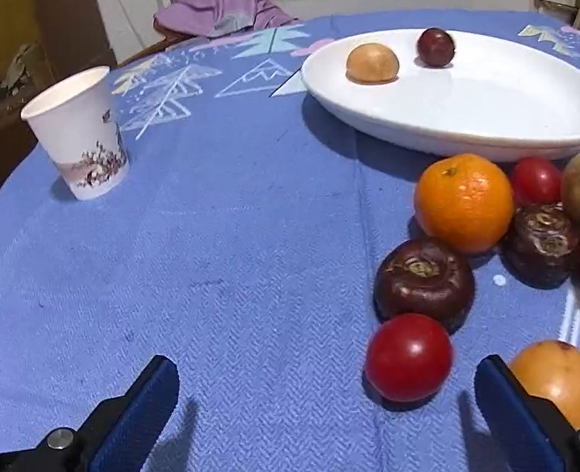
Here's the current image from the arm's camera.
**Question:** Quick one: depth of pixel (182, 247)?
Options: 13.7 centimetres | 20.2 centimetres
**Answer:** 20.2 centimetres

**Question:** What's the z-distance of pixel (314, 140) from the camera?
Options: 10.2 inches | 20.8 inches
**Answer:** 10.2 inches

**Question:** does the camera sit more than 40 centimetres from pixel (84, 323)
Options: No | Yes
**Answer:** No

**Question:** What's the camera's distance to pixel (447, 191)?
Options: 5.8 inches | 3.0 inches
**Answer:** 5.8 inches

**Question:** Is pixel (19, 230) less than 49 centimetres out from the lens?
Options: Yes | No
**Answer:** Yes

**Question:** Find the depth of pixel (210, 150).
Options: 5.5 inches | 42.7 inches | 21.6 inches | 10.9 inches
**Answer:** 10.9 inches

